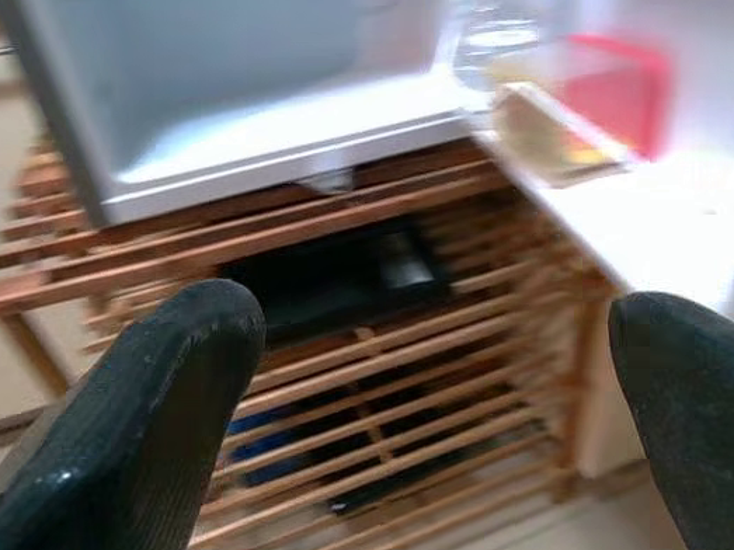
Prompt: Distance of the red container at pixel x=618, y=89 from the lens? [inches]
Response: 12.4 in.

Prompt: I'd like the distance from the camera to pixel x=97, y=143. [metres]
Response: 0.435 m.

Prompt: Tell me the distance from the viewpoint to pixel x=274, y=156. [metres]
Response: 0.483 m.

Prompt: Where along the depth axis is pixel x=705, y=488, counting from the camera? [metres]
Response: 0.074 m.

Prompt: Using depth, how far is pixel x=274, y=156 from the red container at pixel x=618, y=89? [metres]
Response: 0.277 m.

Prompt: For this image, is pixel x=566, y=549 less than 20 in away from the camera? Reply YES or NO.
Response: NO.

